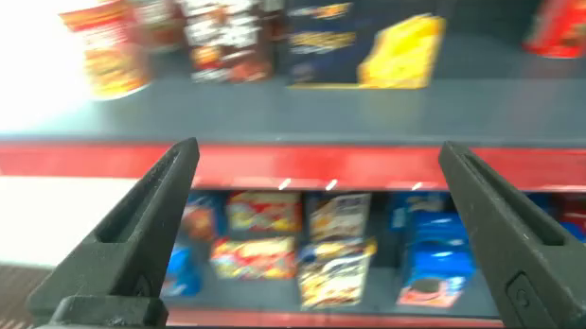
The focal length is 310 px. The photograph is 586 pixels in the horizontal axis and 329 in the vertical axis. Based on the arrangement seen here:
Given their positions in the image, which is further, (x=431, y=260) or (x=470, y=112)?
(x=431, y=260)

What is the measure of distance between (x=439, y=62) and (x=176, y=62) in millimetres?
333

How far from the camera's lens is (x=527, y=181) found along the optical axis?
280mm

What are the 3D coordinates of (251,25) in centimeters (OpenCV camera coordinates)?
(-4.2, -13.9, 31.2)

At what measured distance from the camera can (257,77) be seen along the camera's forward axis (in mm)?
350

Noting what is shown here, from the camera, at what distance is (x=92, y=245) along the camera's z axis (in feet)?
0.252

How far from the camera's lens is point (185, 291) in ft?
1.801

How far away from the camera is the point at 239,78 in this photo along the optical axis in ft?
1.152

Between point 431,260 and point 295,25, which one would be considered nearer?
point 295,25

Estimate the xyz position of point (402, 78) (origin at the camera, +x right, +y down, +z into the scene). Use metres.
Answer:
(0.120, -0.094, 0.338)

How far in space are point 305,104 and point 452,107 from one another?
15.3 centimetres

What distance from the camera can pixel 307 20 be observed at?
0.991 feet

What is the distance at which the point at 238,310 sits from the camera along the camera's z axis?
1.790ft

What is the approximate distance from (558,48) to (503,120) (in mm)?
206

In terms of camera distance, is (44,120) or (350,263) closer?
(44,120)

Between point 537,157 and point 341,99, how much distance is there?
18.7 cm

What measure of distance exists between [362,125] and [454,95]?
0.125 meters

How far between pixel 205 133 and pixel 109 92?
5.33 inches

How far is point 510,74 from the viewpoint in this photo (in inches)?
14.90

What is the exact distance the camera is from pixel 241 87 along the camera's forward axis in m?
0.345

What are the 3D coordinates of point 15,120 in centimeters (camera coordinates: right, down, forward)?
(-26.7, -4.2, 29.8)
